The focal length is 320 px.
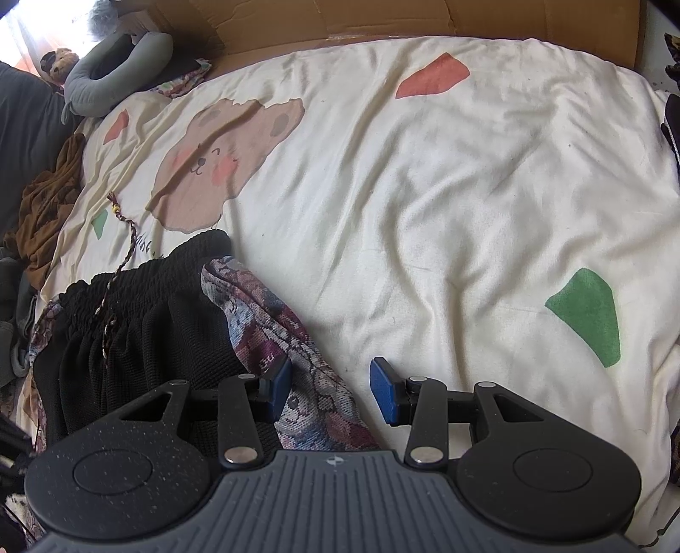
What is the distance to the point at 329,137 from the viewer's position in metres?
0.244

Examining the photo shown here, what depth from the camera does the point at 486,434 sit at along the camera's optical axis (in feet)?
0.208

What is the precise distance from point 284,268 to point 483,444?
0.173 metres

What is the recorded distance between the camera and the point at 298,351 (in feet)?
0.535

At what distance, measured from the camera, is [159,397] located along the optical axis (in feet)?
0.242

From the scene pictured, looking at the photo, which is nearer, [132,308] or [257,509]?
[257,509]

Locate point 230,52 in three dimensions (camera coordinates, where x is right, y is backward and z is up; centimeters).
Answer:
(-23.0, -51.5, 51.4)

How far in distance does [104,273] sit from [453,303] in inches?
13.92

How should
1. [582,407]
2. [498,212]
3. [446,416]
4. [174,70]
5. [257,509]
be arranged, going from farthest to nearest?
[174,70] → [498,212] → [582,407] → [446,416] → [257,509]

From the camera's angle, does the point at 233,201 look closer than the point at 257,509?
No

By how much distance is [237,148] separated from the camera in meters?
0.290

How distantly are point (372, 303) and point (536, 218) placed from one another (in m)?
0.111

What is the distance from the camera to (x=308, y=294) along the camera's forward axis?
0.638 feet

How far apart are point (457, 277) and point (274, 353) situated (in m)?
0.108

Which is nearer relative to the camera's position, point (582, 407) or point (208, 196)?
point (582, 407)

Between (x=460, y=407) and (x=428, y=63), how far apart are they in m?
0.302

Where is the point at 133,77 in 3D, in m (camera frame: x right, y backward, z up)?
(-0.402, -0.421, 0.418)

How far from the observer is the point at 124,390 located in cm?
18.8

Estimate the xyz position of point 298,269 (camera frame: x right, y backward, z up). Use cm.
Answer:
(-2.5, -20.5, 1.3)

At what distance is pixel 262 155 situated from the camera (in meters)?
0.269

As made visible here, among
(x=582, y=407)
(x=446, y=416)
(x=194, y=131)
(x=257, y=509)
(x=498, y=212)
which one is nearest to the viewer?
(x=257, y=509)

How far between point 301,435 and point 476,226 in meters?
0.149

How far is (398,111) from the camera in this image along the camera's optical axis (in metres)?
0.227
